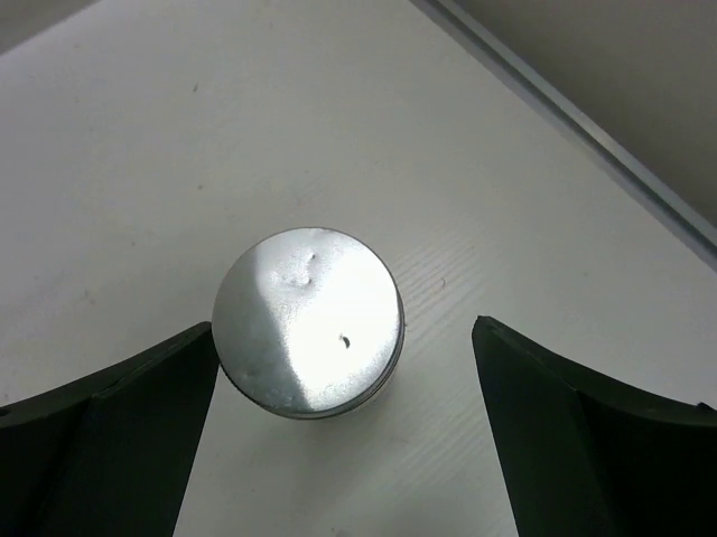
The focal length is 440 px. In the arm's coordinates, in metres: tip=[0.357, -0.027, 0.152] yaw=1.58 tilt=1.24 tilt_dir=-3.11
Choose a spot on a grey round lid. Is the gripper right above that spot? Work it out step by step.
Grey round lid: at (307, 318)
Going straight down, the gripper lands at: (345, 329)
Gap right in the picture ≈ -0.009 m
Gap up in the picture ≈ -0.002 m
Picture right, in the arm's axes = (cos(yaw), sin(yaw)) = (cos(1.58), sin(1.58)) = (-0.009, 1.000)
Picture up, in the arm's axes = (-sin(yaw), cos(yaw)) = (-1.000, -0.009)
Move = gap right × picture right + gap up × picture up = -0.009 × (-0.009, 1.000) + (-0.002) × (-1.000, -0.009) = (0.002, -0.009) m
New position = tip + move = (0.357, -0.027) + (0.002, -0.009) = (0.359, -0.036) m
Length of the move = √(0.002² + (-0.009)²) = 0.009 m
Lined up (within 0.02 m)? 0.009 < 0.02, so yes
